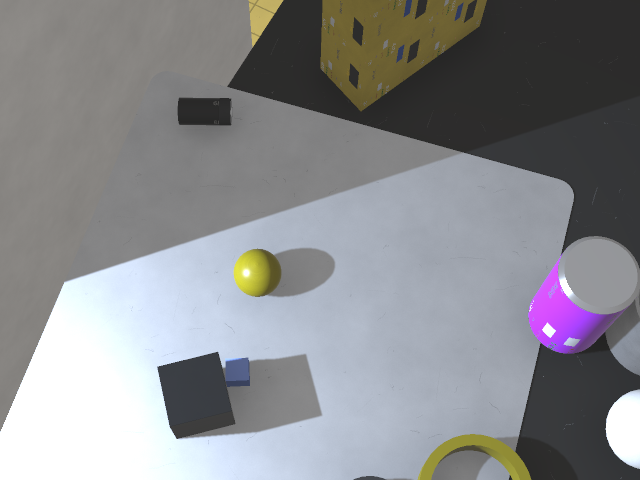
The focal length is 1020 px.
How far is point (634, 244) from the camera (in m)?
0.950
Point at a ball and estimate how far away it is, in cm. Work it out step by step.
Pixel: (257, 272)
Opposite edges: (234, 273), (281, 273)
Span in the image = 281 − 234 = 47 px
Physical span ≈ 4.1 cm
Distance = focal length × physical span ÷ span in the image = 1020 × 4.1 ÷ 47 = 89.0 cm
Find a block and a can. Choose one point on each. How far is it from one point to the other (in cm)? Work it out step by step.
Block: pixel (196, 395), depth ≈ 83.6 cm
Can: pixel (584, 294), depth ≈ 80.0 cm
Difference across the image ≈ 32.0 cm
Depth difference = 83.6 − 80.0 = 3.6 cm
Distance = √(difference across the image² + depth difference²) = √(32.0² + 3.6²) = 32.2 cm
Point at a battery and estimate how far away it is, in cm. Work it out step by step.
Pixel: (205, 111)
Opposite edges: (178, 112), (232, 112)
Span in the image = 232 − 178 = 54 px
Physical span ≈ 5.1 cm
Distance = focal length × physical span ÷ span in the image = 1020 × 5.1 ÷ 54 = 96.3 cm
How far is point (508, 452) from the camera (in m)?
0.850
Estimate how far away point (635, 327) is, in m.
0.844
